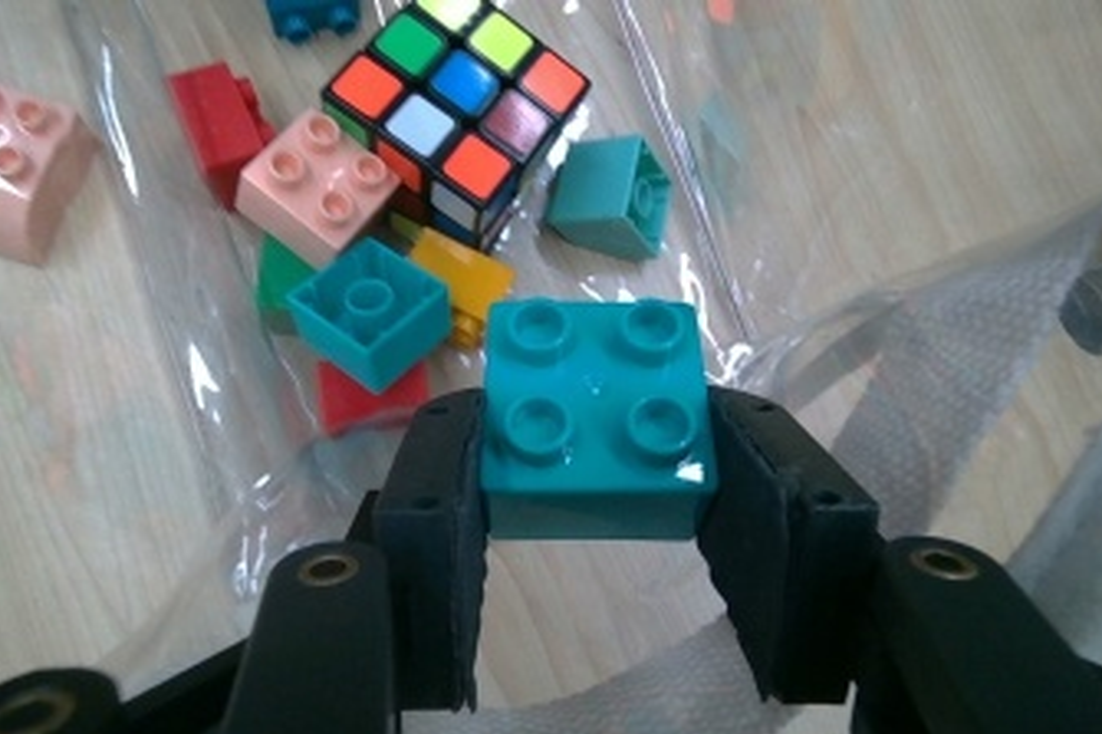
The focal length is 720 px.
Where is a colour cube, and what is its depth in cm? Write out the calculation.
Location: (455, 90)
Opposite edges: (357, 54), (533, 163)
Size in the image = sqrt((533 - 357)^2 + (163 - 54)^2) = 207 px
Actual size ≈ 5.6 cm
Distance from the camera = focal length * actual size / size in the image = 720 * 5.6 / 207 = 19.5 cm
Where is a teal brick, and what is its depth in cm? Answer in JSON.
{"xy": [597, 422], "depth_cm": 8.6}
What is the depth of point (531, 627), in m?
0.239
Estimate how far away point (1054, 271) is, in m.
0.092
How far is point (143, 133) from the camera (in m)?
0.236
